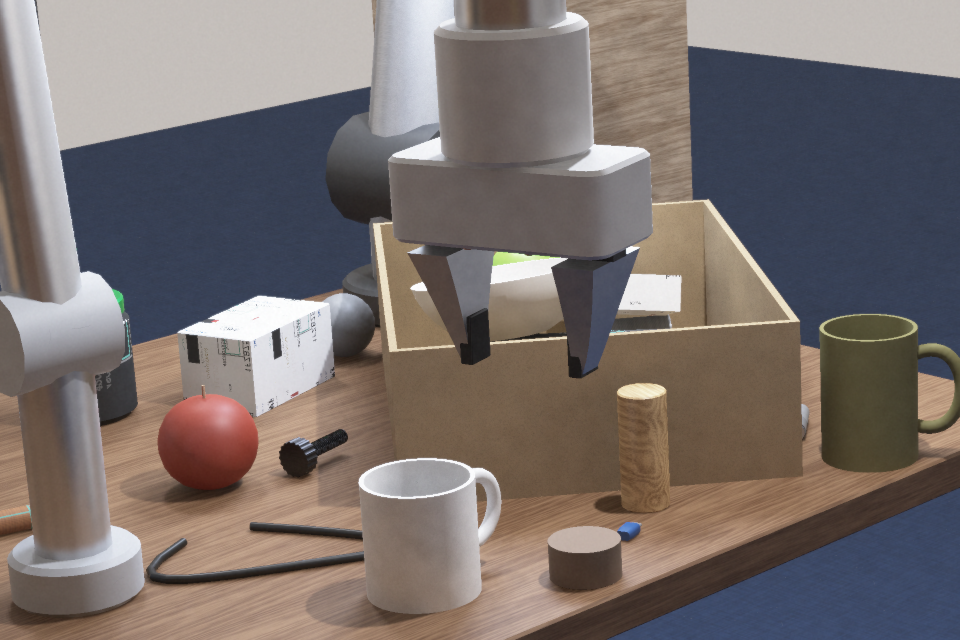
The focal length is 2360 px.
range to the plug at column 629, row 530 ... 1.64 m
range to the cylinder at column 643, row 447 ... 1.68 m
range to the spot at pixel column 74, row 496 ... 1.56 m
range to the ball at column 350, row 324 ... 2.08 m
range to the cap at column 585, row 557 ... 1.56 m
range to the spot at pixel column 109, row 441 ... 1.92 m
